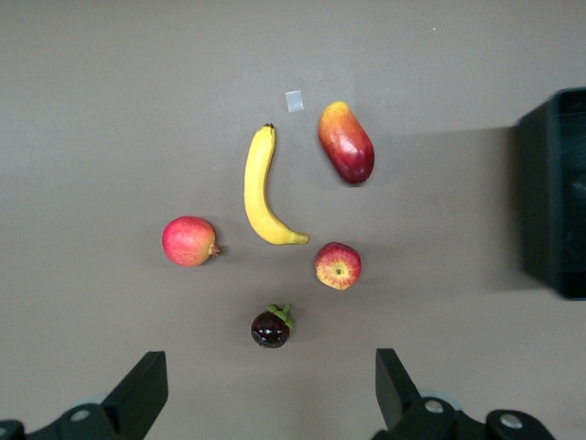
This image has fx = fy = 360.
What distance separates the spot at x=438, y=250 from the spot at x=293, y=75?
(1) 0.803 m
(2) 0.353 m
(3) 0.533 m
2
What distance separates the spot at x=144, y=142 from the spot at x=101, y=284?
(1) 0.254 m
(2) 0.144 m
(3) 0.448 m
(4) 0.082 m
1
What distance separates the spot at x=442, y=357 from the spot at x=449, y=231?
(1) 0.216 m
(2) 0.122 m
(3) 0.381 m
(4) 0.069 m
1
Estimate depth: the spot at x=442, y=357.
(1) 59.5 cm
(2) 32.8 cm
1
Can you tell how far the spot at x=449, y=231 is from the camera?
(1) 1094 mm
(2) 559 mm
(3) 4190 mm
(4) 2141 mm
2
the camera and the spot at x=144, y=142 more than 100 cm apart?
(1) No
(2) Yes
1
